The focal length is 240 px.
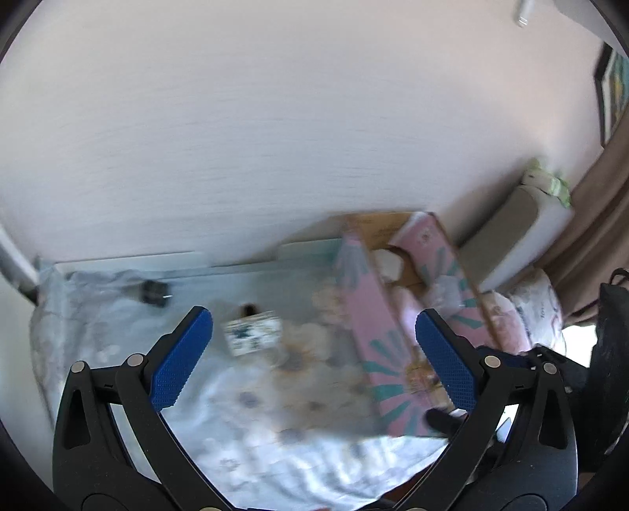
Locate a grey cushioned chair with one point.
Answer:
[507,232]

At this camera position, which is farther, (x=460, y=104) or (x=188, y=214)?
(x=188, y=214)

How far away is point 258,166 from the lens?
0.712 ft

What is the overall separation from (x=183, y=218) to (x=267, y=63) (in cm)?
19.4

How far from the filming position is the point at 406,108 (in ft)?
0.588

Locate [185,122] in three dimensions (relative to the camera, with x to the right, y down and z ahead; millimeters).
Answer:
(-113, -114, 166)

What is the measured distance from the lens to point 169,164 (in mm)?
195

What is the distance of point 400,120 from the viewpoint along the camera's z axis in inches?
7.46

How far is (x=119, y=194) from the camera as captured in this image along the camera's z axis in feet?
0.672

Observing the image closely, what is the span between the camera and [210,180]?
0.220 meters

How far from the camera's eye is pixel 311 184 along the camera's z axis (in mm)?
242

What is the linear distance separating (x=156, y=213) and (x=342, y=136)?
22.3 cm

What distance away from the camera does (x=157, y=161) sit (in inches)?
7.45

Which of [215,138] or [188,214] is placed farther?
[188,214]

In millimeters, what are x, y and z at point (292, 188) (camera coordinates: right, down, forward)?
(-23, -67, 243)

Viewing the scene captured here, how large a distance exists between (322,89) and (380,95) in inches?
2.00

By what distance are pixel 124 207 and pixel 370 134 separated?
288 mm
